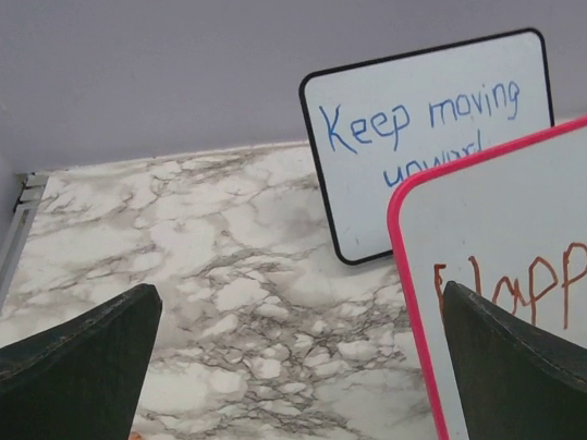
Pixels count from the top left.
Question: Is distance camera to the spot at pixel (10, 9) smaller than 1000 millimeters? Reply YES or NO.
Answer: YES

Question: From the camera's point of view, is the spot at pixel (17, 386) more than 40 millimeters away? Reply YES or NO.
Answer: YES

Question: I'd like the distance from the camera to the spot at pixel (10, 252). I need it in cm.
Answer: 62.0 centimeters

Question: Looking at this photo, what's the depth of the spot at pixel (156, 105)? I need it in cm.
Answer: 65.6 centimeters

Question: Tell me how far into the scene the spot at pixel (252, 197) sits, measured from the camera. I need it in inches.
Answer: 25.0 inches

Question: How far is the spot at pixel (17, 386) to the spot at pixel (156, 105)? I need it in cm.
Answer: 62.1 centimeters

